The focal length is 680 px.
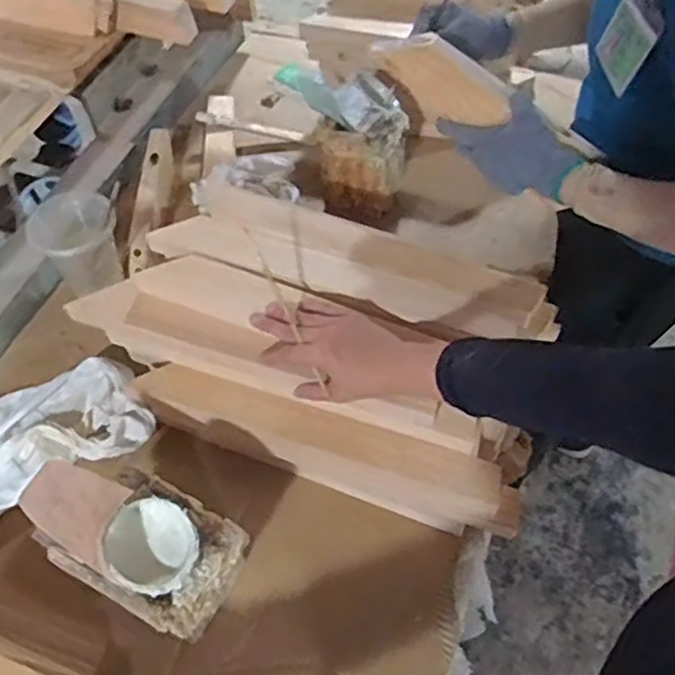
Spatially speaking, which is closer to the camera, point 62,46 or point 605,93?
point 605,93

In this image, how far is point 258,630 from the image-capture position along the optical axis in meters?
0.736

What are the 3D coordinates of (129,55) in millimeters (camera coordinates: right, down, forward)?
(-347, -469, 1152)

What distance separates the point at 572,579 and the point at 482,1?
1137mm

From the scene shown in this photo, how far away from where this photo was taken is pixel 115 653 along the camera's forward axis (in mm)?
739

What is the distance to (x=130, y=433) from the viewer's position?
84.0 cm

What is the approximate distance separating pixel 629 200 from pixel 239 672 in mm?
637

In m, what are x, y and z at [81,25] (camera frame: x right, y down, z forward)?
(-0.338, -0.411, 0.914)

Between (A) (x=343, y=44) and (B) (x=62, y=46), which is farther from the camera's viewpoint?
(A) (x=343, y=44)

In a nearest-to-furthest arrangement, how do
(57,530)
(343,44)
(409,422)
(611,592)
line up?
(57,530) → (409,422) → (343,44) → (611,592)

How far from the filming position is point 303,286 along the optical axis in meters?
0.765

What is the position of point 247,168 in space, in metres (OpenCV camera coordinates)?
(-0.140, -0.261, 1.063)

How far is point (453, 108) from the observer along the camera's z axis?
765 millimetres

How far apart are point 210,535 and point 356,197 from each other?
1.923ft

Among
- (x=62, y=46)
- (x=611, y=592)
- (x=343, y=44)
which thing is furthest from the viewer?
(x=611, y=592)

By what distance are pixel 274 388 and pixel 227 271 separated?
0.142m

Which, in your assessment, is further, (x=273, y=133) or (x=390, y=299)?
(x=273, y=133)

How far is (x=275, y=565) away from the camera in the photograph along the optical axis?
766mm

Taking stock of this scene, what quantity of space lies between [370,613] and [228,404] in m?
0.281

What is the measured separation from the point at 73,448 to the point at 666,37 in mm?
765

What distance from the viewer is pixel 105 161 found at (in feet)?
3.421

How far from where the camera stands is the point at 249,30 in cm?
135.9

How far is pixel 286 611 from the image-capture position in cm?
74.3
